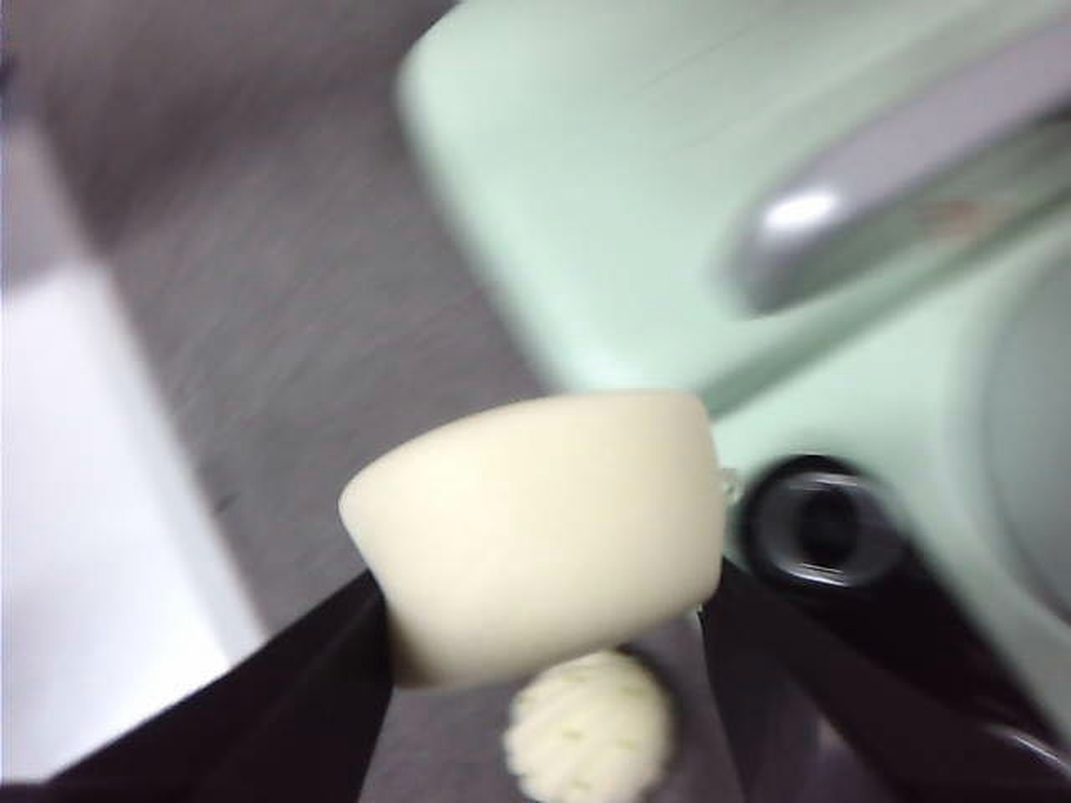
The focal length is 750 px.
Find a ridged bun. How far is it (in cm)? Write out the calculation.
Position in the image: (588, 726)
Endpoints: (507, 726), (673, 726)
Apparent size = 673 - 507 = 166 px
Real size ≈ 5.7 cm
Distance = focal length * real size / apparent size = 750 * 5.7 / 166 = 25.8 cm
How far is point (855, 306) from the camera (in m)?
0.23
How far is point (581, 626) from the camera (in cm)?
9.7
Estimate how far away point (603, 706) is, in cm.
25.2
